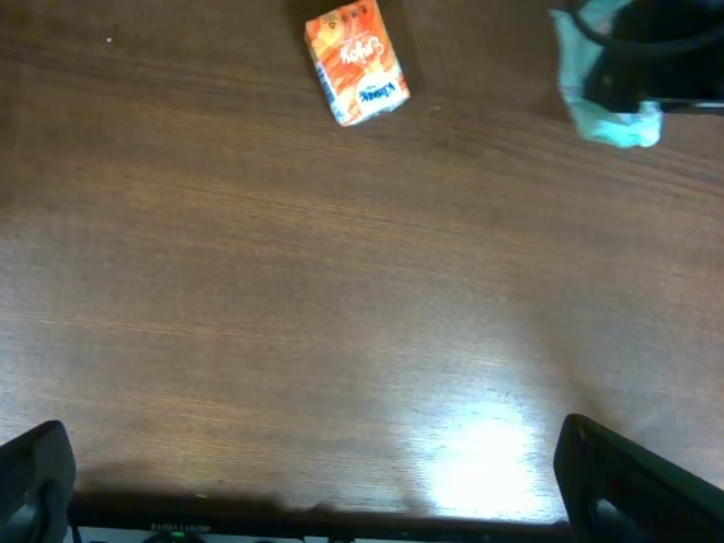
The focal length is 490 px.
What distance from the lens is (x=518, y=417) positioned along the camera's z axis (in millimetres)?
444

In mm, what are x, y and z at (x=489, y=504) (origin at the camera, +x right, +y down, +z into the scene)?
(113, 209, 449)

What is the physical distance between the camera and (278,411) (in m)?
0.391

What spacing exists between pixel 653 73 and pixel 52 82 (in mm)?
391

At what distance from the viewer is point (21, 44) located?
31.4cm

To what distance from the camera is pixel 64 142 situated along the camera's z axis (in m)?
0.328

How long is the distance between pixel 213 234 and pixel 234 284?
1.62 inches

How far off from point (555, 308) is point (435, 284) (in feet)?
0.373

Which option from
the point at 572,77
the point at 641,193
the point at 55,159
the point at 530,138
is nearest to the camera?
the point at 55,159

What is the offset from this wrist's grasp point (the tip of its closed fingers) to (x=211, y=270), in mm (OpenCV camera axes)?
(-105, -34, 270)

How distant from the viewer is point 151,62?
0.336m

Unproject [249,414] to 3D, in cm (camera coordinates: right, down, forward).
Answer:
(-9.1, 11.4, 38.6)

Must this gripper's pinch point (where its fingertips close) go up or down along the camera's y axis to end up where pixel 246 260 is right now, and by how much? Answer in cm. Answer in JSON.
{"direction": "up", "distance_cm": 4.2}

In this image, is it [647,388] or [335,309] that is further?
[647,388]

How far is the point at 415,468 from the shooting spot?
427 millimetres

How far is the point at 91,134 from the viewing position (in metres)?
0.332

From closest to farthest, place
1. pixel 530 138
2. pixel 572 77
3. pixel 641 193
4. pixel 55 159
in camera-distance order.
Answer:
pixel 55 159, pixel 572 77, pixel 530 138, pixel 641 193

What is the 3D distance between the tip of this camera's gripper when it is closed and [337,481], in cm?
34.7

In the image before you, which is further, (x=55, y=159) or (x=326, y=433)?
(x=326, y=433)

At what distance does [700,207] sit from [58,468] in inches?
20.72

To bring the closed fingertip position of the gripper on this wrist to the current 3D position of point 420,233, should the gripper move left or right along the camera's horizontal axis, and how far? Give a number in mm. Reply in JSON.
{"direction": "right", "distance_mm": 55}

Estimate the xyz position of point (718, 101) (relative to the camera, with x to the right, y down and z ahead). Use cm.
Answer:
(21.2, -10.1, 31.1)

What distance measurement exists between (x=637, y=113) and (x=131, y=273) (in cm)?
36.8

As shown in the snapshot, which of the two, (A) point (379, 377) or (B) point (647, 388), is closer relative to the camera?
(A) point (379, 377)

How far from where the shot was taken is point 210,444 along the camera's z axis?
381mm

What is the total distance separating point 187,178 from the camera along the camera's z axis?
0.352 metres

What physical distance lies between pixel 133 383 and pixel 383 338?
0.200m
